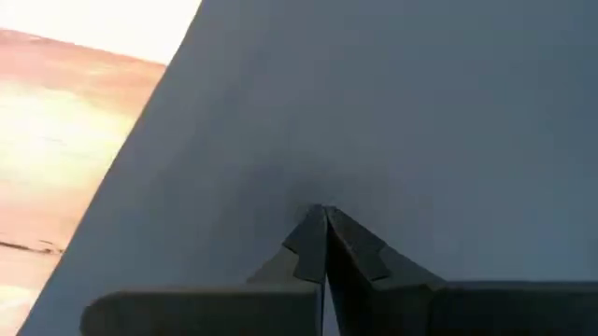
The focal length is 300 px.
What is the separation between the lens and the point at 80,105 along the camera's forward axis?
0.354 feet

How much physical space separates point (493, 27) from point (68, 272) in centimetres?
18.0

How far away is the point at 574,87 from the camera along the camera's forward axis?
117mm

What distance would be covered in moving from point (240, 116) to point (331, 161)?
0.120 ft

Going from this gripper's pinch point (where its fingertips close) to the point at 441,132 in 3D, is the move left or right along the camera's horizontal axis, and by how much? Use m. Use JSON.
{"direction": "right", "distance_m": 0.044}

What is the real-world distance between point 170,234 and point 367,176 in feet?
0.242

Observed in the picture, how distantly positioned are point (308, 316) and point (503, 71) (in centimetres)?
12.5

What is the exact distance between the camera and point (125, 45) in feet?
0.359

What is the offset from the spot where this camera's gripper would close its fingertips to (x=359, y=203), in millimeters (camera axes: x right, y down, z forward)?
(12, -7, 3)

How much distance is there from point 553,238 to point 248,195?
0.119 metres

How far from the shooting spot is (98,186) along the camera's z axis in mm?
107

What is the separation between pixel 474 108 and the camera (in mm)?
115

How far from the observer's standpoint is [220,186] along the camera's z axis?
109mm

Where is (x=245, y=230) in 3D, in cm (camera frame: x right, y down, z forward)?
(-1.8, 2.1, 10.9)

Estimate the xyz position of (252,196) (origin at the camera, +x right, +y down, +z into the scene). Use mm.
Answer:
(-16, 9, 109)

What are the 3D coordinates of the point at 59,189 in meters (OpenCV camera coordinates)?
(-0.084, 0.006, 0.106)

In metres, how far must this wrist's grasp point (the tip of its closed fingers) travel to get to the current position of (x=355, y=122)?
0.038

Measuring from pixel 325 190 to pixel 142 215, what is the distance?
0.215ft

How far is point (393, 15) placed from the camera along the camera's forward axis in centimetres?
11.3

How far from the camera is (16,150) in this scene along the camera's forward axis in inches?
4.18

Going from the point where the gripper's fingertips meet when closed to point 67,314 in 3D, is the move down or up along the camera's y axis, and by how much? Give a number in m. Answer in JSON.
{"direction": "down", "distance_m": 0.031}

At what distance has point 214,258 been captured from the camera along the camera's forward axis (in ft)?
0.356
